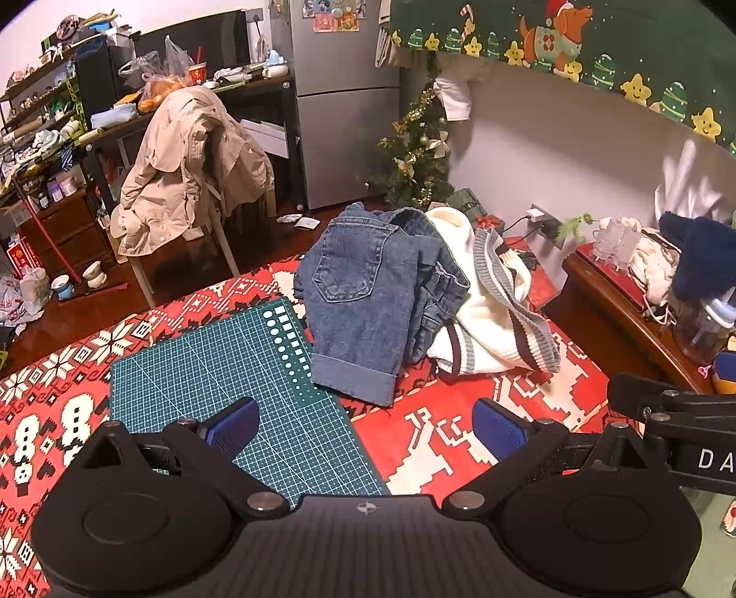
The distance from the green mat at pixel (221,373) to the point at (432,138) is 129.0 centimetres.
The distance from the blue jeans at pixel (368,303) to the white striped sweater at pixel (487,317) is 14.2 centimetres.
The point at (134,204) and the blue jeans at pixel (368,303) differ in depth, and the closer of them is the blue jeans at pixel (368,303).
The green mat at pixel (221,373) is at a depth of 40.3 centimetres.
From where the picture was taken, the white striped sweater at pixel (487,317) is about 38.3 centimetres away.
